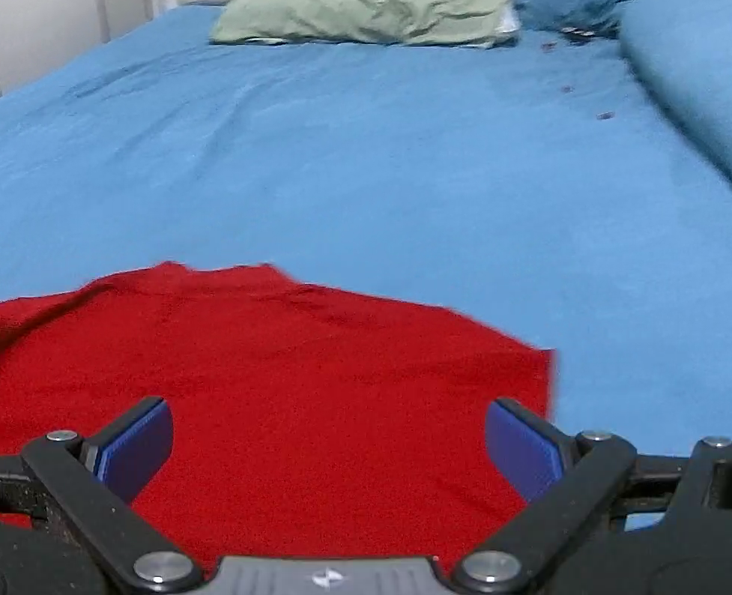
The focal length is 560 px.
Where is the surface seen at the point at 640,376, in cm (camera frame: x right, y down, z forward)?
(18.1, 5.2, 32.9)

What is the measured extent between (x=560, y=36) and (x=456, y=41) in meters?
0.319

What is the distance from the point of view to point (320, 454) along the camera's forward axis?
0.281 meters

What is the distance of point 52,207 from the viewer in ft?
1.698

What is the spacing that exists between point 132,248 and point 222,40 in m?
0.799

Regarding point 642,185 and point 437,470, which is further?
point 642,185

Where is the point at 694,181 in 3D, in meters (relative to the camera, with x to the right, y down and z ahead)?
(0.390, -0.133, 0.560)

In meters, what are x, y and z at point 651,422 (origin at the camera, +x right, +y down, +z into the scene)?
(0.174, 0.076, 0.298)

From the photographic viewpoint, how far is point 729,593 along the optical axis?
4.7 cm

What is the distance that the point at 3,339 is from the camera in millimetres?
346

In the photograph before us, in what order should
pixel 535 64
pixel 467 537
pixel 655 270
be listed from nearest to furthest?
pixel 467 537 → pixel 655 270 → pixel 535 64

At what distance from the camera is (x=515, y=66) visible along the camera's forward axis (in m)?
0.942

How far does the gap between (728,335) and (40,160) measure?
0.776m

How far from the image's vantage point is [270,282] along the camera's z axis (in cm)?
40.6

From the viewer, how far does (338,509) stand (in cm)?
25.2

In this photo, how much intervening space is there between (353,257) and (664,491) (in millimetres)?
369

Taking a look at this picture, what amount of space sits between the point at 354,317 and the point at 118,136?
0.503 metres

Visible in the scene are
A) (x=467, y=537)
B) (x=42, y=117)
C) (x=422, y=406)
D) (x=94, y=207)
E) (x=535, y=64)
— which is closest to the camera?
(x=467, y=537)

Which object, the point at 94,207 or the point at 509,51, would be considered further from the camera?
the point at 509,51

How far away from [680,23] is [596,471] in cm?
88.3

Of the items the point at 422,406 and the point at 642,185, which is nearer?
the point at 422,406

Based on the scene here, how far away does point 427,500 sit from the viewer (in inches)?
10.11

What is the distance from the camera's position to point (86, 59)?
1.017 m
